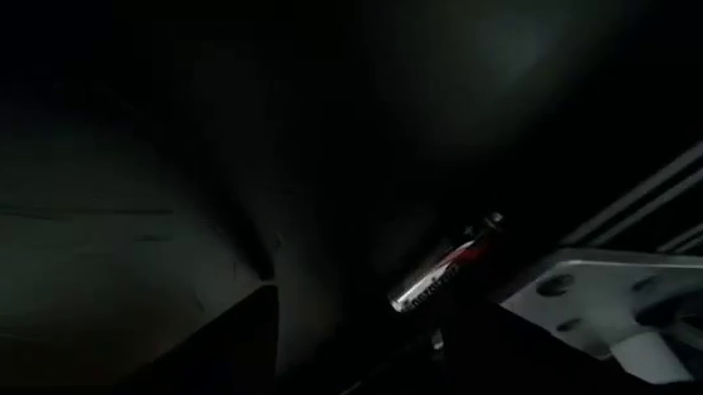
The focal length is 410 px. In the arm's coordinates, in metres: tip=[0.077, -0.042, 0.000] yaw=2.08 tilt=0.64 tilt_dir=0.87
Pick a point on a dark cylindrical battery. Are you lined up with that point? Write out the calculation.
Dark cylindrical battery: at (444, 273)
Where the gripper would land if it went straight down: (346, 264)
Error right in the image ≈ 0.028 m
Error up in the image ≈ -0.007 m
Image right, in the arm's axes = (cos(yaw), sin(yaw)) = (cos(2.08), sin(2.08)) = (-0.487, 0.873)
Image up, in the arm's axes = (-sin(yaw), cos(yaw)) = (-0.873, -0.487)
Move = error right × image right + error up × image up = 0.028 × (-0.487, 0.873) + (-0.007) × (-0.873, -0.487) = (-0.008, 0.028) m
Target = tip + move = (0.077, -0.042) + (-0.008, 0.028) = (0.069, -0.014) m
Length of the move = √((-0.008)² + 0.028²) = 0.029 m
Lined up (within 0.02 m)? 0.029 ≥ 0.02, so no
